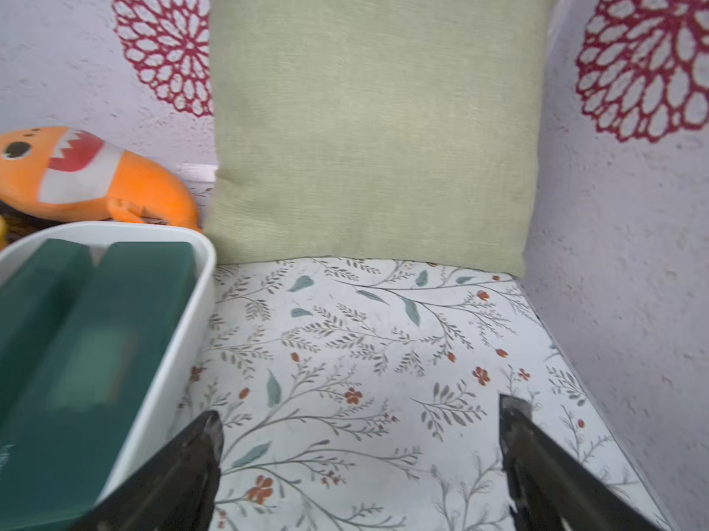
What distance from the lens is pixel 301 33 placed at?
0.265 meters

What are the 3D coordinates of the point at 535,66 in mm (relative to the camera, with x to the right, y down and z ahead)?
(188, -194, 301)

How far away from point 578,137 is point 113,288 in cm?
51.4

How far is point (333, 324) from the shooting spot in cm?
31.5

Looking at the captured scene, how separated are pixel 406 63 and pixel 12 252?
37.3 centimetres

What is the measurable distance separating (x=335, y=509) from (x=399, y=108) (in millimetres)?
314

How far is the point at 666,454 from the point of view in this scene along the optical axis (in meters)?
0.272

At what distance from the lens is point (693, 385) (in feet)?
0.829

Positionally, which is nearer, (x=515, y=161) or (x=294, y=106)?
(x=294, y=106)

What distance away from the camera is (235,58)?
0.282m

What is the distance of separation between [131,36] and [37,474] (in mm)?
467

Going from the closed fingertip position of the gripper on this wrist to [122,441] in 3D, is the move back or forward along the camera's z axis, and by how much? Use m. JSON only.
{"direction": "forward", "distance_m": 0.082}

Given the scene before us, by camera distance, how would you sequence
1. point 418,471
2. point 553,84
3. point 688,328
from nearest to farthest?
1. point 418,471
2. point 688,328
3. point 553,84

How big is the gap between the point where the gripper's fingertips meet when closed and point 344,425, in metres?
0.169

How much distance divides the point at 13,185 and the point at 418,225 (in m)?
0.418

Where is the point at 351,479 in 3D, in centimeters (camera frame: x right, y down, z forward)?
(-0.2, 14.7, 22.2)

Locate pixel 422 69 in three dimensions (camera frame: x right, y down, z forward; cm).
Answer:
(6.6, -17.5, 27.9)

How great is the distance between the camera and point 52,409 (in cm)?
18.8

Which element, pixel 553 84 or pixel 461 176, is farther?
pixel 553 84

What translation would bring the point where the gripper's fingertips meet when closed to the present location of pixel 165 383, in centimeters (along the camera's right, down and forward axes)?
(-12.4, 2.2, 10.0)

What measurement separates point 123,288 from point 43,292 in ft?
0.153

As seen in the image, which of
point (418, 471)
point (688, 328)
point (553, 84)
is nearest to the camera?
point (418, 471)

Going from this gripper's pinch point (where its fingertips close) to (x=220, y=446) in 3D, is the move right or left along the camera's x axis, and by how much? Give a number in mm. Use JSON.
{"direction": "left", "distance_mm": 47}

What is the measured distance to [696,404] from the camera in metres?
0.250

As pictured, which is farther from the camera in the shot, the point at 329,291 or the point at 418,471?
the point at 329,291

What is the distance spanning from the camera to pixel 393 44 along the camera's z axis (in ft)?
0.891

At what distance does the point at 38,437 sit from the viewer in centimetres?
17.6
